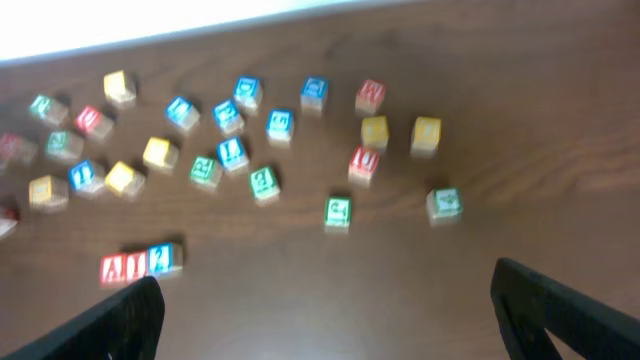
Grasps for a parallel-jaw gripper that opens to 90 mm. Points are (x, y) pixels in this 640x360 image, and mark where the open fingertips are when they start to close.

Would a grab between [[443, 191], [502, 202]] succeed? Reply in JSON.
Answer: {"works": false, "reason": "finger_hits_object"}

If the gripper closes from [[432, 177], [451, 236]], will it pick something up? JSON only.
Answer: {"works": true}

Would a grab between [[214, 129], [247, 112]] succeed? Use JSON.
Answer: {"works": true}

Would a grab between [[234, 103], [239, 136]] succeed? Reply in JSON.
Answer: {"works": false, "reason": "blocked"}

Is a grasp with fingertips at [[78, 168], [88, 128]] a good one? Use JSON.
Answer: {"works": false, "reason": "blocked"}

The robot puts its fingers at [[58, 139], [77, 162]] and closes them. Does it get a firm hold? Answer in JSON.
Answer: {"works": true}

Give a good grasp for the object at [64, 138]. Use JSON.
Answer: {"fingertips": [[65, 167], [75, 130]]}

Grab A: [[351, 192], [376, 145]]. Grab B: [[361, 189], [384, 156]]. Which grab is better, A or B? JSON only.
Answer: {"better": "B", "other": "blocked"}

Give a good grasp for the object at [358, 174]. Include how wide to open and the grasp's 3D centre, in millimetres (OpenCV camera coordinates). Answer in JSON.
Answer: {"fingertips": [[345, 159], [381, 175]], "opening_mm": 52, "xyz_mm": [61, -14, 427]}

